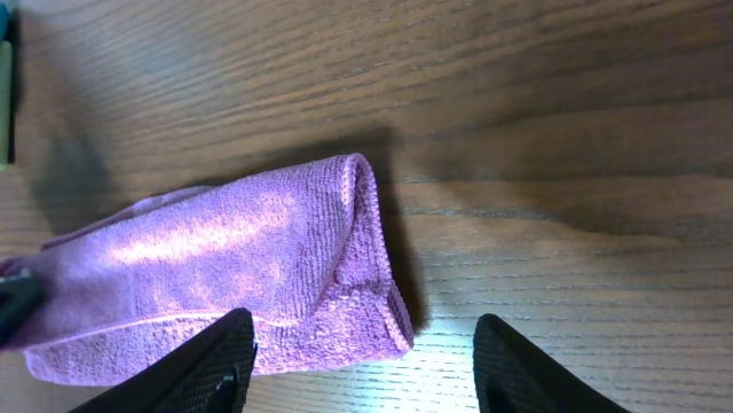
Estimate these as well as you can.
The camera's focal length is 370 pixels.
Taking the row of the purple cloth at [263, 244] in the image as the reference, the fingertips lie below it.
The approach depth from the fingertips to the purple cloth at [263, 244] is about 7.8 cm.
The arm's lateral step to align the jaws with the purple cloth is 4.7 cm left.
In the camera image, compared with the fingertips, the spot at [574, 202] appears higher.
